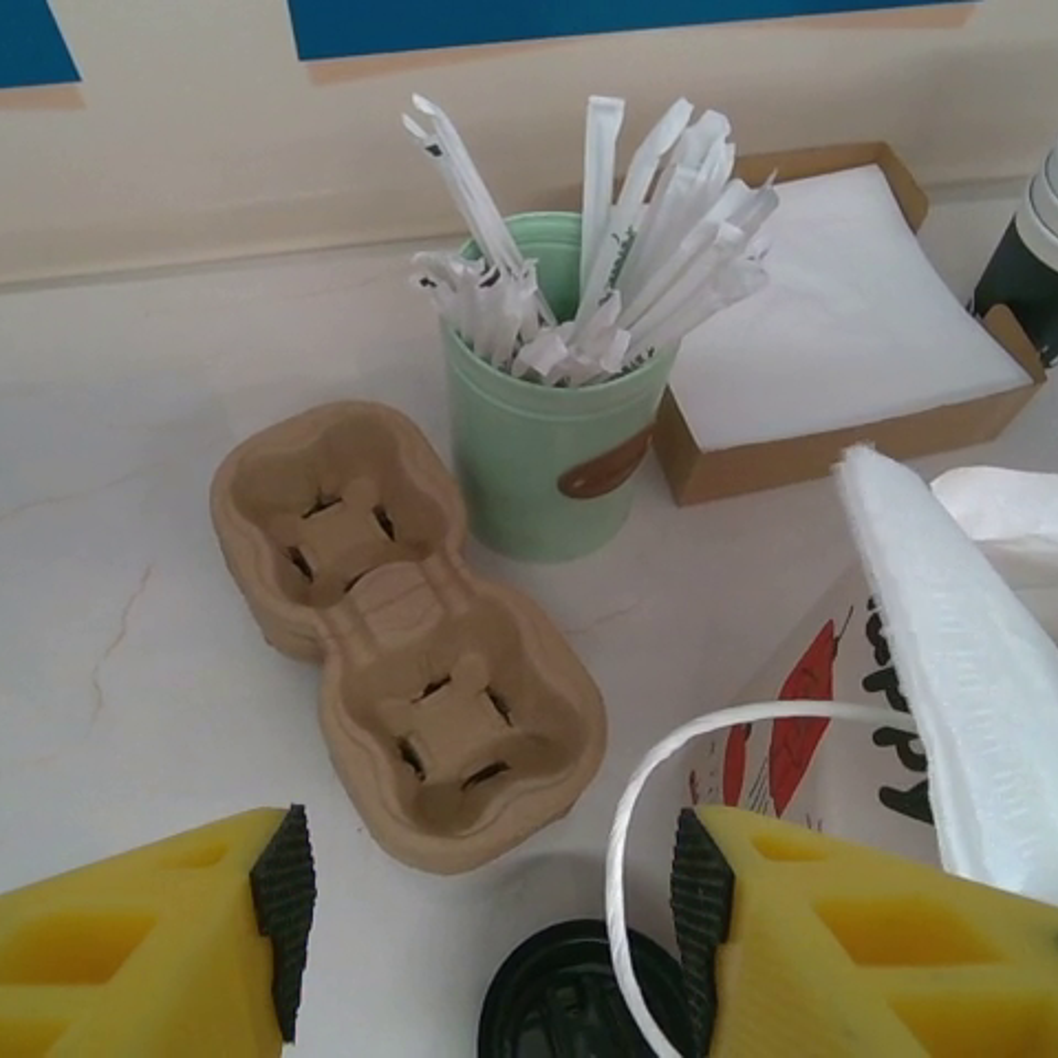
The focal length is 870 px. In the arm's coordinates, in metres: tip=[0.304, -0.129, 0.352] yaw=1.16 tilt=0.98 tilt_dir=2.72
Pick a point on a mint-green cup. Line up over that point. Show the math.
Mint-green cup: at (547, 457)
Spot straight below the gripper: (478, 990)
Error right in the picture ≈ 0.031 m
Error up in the picture ≈ 0.209 m
Picture right, in the arm's axes = (cos(yaw), sin(yaw)) = (cos(1.16), sin(1.16)) = (0.399, 0.917)
Picture up, in the arm's axes = (-sin(yaw), cos(yaw)) = (-0.917, 0.399)
Move = error right × picture right + error up × picture up = 0.031 × (0.399, 0.917) + 0.209 × (-0.917, 0.399) = (-0.179, 0.112) m
Target = tip + move = (0.304, -0.129) + (-0.179, 0.112) = (0.125, -0.017) m
Length of the move = √((-0.179)² + 0.112²) = 0.211 m
Lined up before moving (within 0.02 m)? 0.211 ≥ 0.02, so no
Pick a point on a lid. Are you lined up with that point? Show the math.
Lid: at (556, 1003)
Spot straight below the gripper: (478, 990)
Error right in the picture ≈ 0.031 m
Error up in the picture ≈ -0.007 m
Picture right, in the arm's axes = (cos(yaw), sin(yaw)) = (cos(1.16), sin(1.16)) = (0.399, 0.917)
Picture up, in the arm's axes = (-sin(yaw), cos(yaw)) = (-0.917, 0.399)
Move = error right × picture right + error up × picture up = 0.031 × (0.399, 0.917) + (-0.007) × (-0.917, 0.399) = (0.019, 0.026) m
Target = tip + move = (0.304, -0.129) + (0.019, 0.026) = (0.323, -0.103) m
Length of the move = √(0.019² + 0.026²) = 0.032 m
Lined up (within 0.02 m)? 0.032 ≥ 0.02, so no
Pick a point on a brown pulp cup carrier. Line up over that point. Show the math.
Brown pulp cup carrier: at (459, 704)
Spot straight below the gripper: (478, 990)
Error right in the picture ≈ -0.009 m
Error up in the picture ≈ 0.113 m
Picture right, in the arm's axes = (cos(yaw), sin(yaw)) = (cos(1.16), sin(1.16)) = (0.399, 0.917)
Picture up, in the arm's axes = (-sin(yaw), cos(yaw)) = (-0.917, 0.399)
Move = error right × picture right + error up × picture up = -0.009 × (0.399, 0.917) + 0.113 × (-0.917, 0.399) = (-0.107, 0.037) m
Target = tip + move = (0.304, -0.129) + (-0.107, 0.037) = (0.197, -0.092) m
Length of the move = √((-0.107)² + 0.037²) = 0.113 m
Lined up before moving (within 0.02 m)? 0.113 ≥ 0.02, so no
